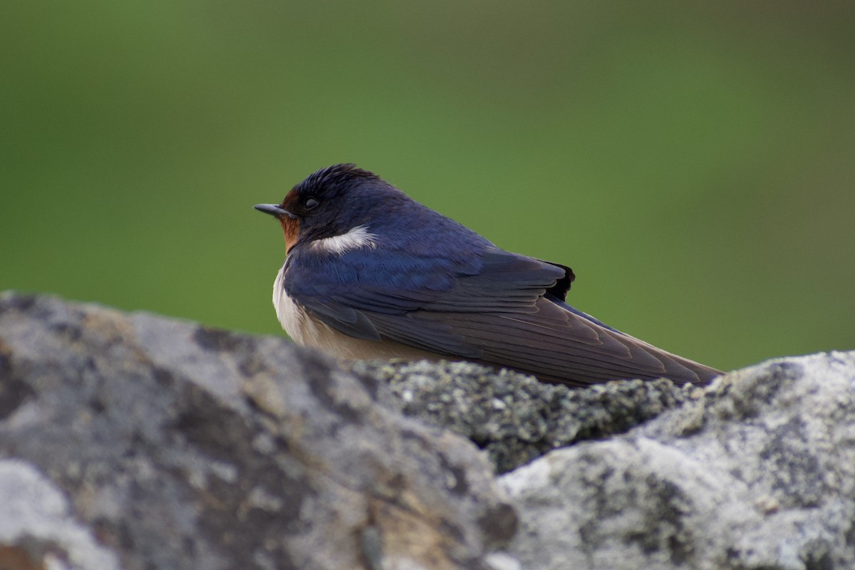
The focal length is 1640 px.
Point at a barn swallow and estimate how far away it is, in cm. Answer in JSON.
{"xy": [436, 291], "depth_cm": 51.2}
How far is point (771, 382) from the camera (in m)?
0.35
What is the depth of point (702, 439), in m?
0.34
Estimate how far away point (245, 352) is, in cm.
31.7
